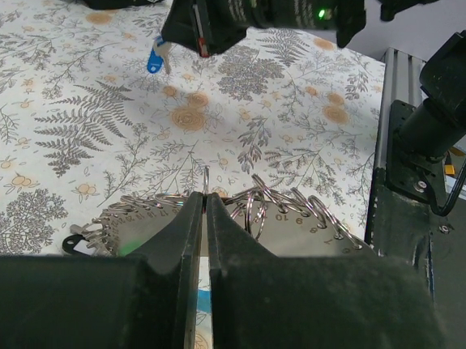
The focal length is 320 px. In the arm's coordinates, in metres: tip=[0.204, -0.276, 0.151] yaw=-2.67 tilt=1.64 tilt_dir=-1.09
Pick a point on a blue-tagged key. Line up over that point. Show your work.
Blue-tagged key: pixel (161, 48)
Where the gripper would land: (172, 301)
Offset right in the picture ≈ -0.041 m
Offset up in the picture ≈ 0.259 m
Picture right, in the arm's axes = (cos(yaw), sin(yaw)) = (cos(-2.67), sin(-2.67)) = (-0.891, -0.454)
Picture up, in the arm's axes = (-sin(yaw), cos(yaw)) = (0.454, -0.891)
Move = offset right · picture right + offset up · picture up = -0.041 · (-0.891, -0.454) + 0.259 · (0.454, -0.891) = (0.154, -0.212) m
Target = tip + move = (0.204, -0.276) + (0.154, -0.212) = (0.358, -0.488) m
Distance to move = √(0.154² + (-0.212)²) = 0.262 m
Lined up to begin with (within 0.02 m)? 0.262 ≥ 0.02, so no
